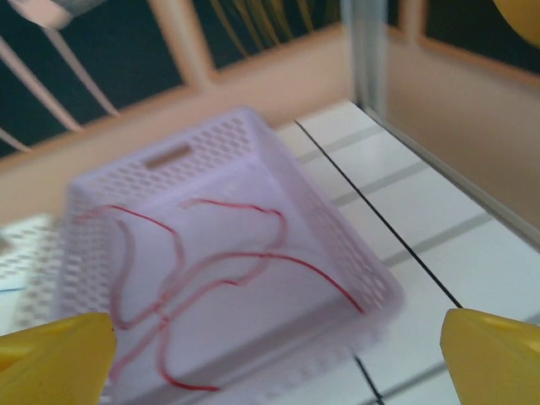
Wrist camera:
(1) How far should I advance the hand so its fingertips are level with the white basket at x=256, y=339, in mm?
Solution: The gripper's remaining advance to be level with the white basket at x=256, y=339 is 149 millimetres.
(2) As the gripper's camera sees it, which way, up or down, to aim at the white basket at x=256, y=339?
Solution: As shown by the wrist cam, the gripper reaches the white basket at x=256, y=339 in aim by moving down.
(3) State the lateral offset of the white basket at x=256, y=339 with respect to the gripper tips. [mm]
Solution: For the fingers to line up with the white basket at x=256, y=339, the hand should shift 15 millimetres left.
